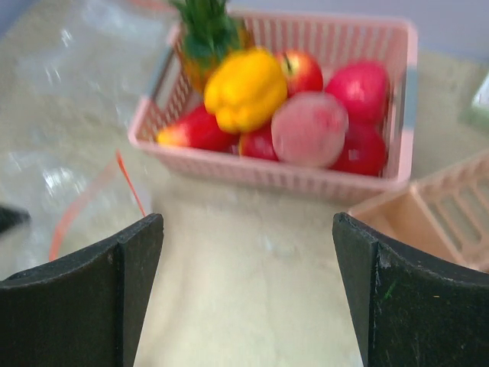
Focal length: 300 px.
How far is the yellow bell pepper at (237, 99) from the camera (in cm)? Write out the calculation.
Physical size ≈ 9.2 cm
Endpoints: (218, 125), (273, 55)
Apparent size = √((273 - 218)² + (125 - 55)²) = 89 px
Distance from the camera = focal length × physical size / apparent size = 300 × 9.2 / 89 = 31.0 cm
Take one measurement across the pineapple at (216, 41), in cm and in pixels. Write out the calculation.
Physical size ≈ 8.5 cm
Endpoints: (181, 47), (251, 36)
Apparent size = √((251 - 181)² + (47 - 36)²) = 71 px
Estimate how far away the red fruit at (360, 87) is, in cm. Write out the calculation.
Physical size ≈ 7.2 cm
Endpoints: (344, 67), (384, 115)
Apparent size = √((384 - 344)² + (115 - 67)²) = 62 px
Distance from the camera = focal length × physical size / apparent size = 300 × 7.2 / 62 = 34.8 cm
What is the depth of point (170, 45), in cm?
37.4
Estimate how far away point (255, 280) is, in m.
0.34
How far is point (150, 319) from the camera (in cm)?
33.9
